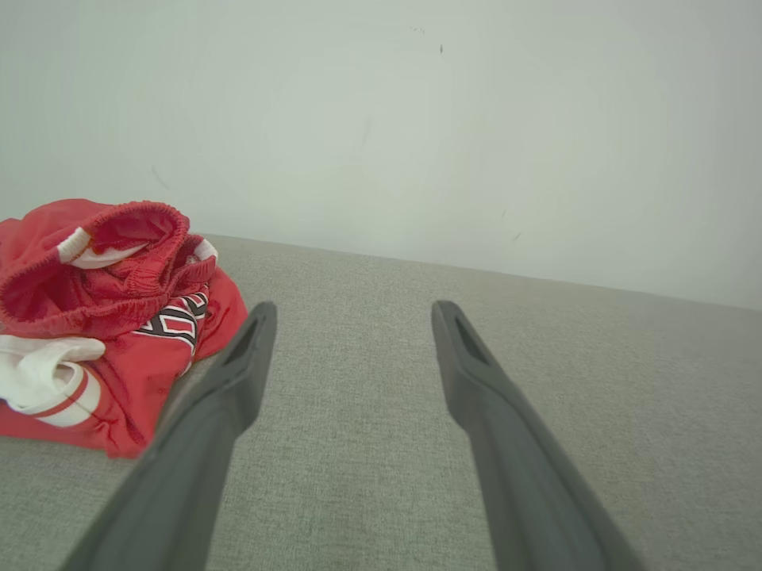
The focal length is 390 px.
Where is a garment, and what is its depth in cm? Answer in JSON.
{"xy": [93, 270], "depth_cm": 24.8}
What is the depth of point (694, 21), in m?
0.49
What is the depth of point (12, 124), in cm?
59.4
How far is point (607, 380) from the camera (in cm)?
31.4
